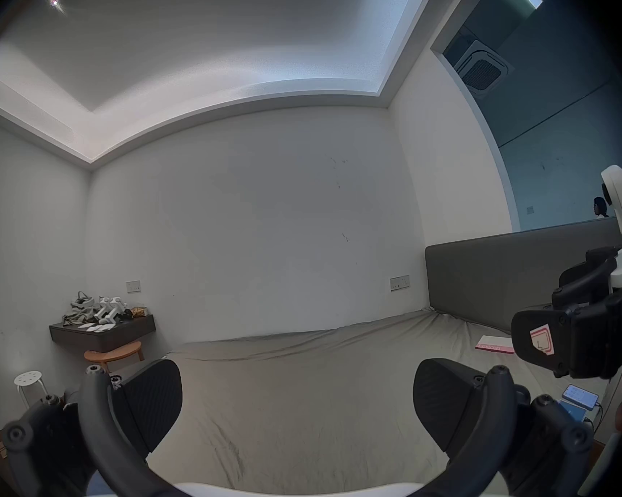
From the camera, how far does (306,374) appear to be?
82.3cm

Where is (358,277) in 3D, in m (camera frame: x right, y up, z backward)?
(0.354, -0.209, -1.477)

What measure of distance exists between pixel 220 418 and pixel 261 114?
6.768 feet

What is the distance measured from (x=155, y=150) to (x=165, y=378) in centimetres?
218.2

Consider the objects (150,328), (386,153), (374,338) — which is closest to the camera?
(374,338)

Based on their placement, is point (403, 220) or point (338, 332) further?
point (403, 220)

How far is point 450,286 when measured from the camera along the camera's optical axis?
119.6 centimetres

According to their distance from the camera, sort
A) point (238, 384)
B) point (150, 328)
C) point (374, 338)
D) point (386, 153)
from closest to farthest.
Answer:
point (238, 384)
point (374, 338)
point (150, 328)
point (386, 153)

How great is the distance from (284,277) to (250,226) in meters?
0.442

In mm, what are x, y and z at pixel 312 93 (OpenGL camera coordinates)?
(31, 1315, -1435)

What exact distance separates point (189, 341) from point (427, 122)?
2479 mm

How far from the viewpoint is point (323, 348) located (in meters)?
1.094

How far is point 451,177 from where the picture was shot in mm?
1127

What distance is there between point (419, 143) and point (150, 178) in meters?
2.294

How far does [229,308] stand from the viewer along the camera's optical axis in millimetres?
1378

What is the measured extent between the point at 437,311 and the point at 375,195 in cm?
102.2

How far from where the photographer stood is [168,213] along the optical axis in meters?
1.395

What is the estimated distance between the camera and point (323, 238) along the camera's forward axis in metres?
1.480

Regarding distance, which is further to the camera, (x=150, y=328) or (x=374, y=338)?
(x=150, y=328)

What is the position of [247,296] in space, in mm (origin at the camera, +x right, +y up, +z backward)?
(-454, -342, -1398)

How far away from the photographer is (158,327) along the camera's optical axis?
130.5 cm

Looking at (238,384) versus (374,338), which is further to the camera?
(374,338)

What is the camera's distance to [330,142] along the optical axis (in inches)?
61.34
